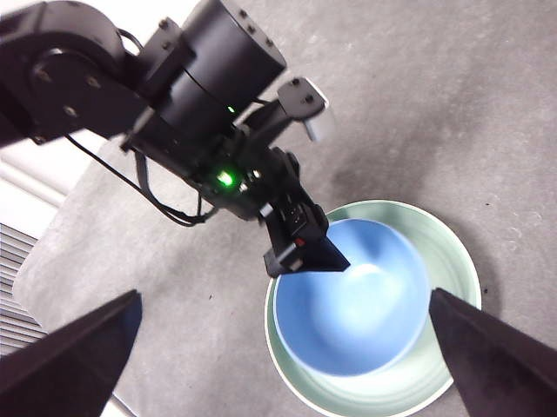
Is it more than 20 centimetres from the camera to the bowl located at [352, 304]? Yes
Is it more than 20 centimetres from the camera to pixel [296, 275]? Yes
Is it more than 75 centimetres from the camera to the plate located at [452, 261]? No
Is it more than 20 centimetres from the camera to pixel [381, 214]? Yes
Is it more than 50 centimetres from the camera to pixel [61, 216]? Yes
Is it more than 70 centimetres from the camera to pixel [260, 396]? No
